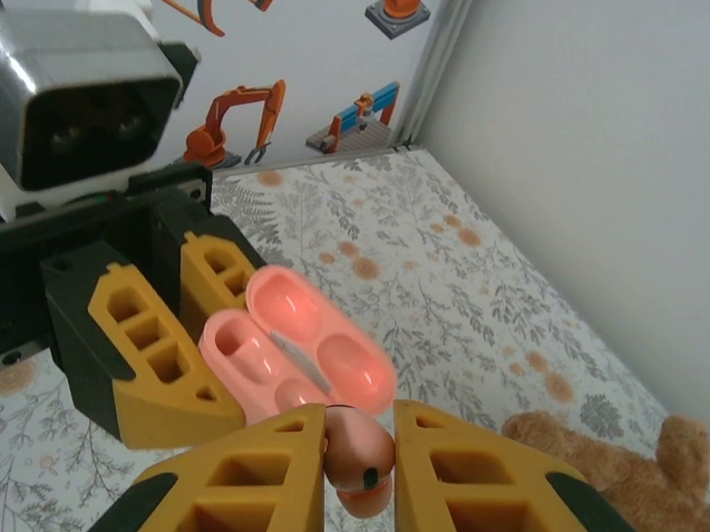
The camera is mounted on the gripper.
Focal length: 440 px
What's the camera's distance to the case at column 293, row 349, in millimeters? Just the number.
143
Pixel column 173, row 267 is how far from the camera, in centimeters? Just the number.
16.6
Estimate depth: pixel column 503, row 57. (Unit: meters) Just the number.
0.719
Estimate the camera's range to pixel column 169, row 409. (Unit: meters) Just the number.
0.128
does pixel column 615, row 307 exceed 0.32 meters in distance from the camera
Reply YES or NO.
YES.
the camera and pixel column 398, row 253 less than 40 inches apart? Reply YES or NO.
YES.
